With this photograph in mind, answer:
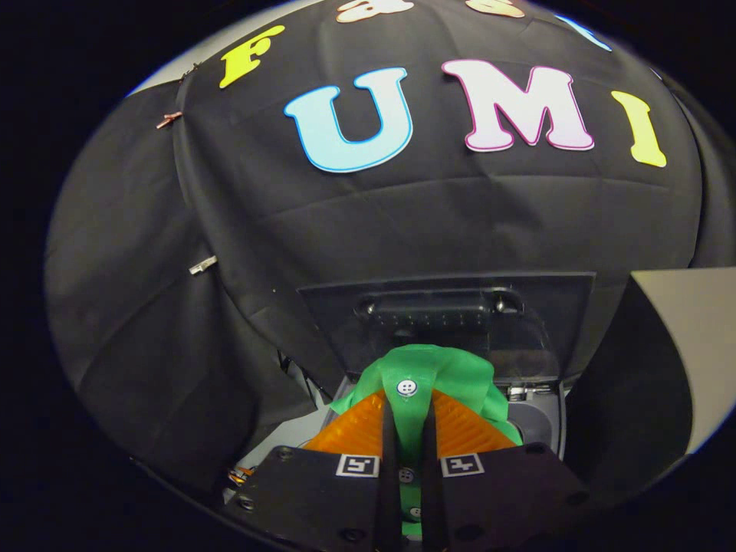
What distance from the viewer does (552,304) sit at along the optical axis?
8.89 inches

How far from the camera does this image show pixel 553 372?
259 mm

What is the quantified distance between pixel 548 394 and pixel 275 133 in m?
0.94

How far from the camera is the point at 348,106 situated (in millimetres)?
506

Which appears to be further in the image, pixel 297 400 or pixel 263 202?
pixel 297 400

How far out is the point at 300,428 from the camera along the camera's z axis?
4.076 feet

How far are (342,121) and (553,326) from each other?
67.8 cm

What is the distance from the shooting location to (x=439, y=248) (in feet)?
2.16

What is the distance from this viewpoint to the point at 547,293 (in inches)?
8.78

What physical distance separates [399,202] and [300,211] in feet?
0.98

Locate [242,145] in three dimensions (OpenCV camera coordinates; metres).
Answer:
(-0.430, -0.479, 0.633)

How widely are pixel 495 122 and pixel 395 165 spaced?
11.11 inches

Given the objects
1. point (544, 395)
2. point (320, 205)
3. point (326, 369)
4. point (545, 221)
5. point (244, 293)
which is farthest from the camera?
point (326, 369)

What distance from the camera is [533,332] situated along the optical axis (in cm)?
25.0

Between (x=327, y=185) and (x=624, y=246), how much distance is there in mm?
908

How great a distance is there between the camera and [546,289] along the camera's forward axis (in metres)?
0.22

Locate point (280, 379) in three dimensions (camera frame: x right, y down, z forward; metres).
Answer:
(-0.504, 0.627, 1.212)

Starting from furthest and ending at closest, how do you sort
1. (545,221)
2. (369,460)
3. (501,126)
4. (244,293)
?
1. (244,293)
2. (545,221)
3. (501,126)
4. (369,460)

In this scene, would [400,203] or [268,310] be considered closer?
[400,203]

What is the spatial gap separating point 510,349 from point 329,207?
1.972ft

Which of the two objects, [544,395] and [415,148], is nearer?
[544,395]

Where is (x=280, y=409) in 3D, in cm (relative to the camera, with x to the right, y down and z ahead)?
(-57.2, 90.1, 126.5)

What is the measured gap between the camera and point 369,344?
38.0cm
